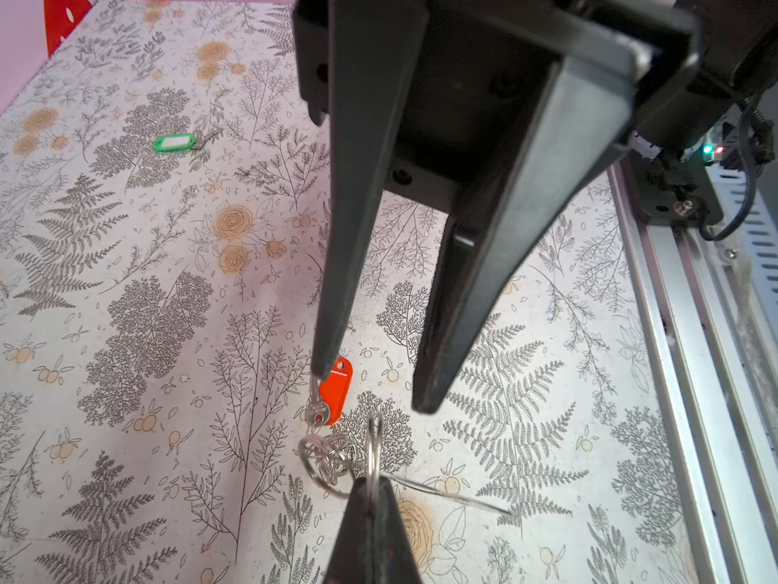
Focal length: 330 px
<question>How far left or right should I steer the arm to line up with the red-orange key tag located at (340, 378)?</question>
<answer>0.9 inches to the left</answer>
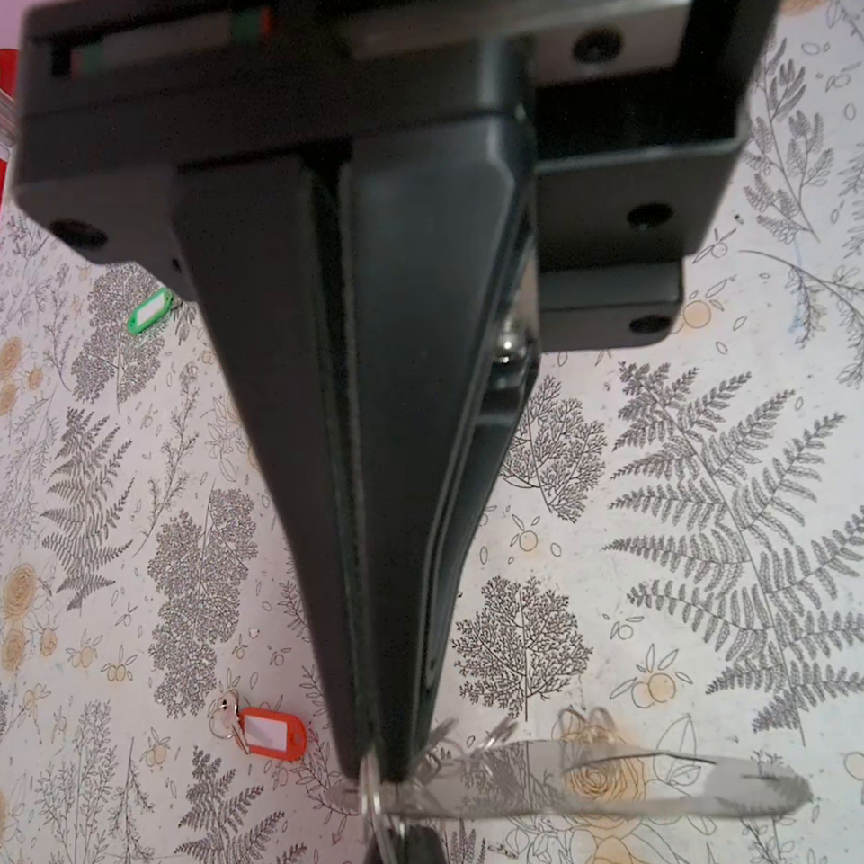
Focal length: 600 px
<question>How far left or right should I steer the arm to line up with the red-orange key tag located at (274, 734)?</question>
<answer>2.7 inches to the left</answer>
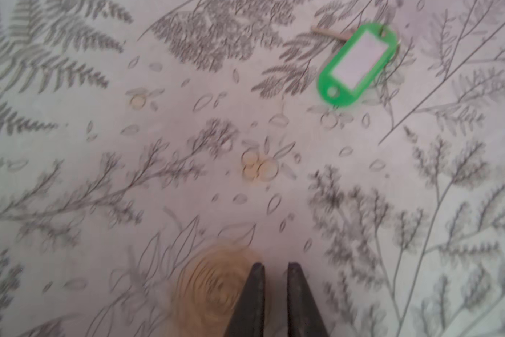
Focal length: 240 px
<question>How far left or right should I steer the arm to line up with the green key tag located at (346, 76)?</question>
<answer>1.4 inches to the right</answer>
